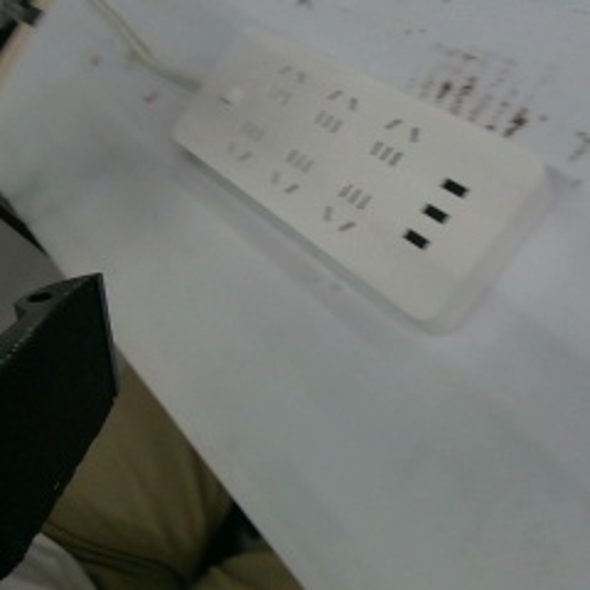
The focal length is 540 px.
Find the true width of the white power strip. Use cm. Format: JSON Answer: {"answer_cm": 8.4}
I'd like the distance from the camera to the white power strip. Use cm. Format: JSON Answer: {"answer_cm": 24.7}
